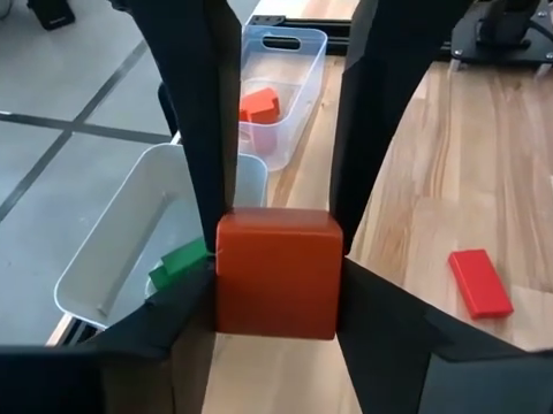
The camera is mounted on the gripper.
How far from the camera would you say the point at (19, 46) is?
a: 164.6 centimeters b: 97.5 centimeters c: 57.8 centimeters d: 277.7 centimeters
d
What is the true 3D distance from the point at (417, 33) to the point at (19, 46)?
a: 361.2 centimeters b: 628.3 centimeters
a
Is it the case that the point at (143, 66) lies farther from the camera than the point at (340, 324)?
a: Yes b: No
a
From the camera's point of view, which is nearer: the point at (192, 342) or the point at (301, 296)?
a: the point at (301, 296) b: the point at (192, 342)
b
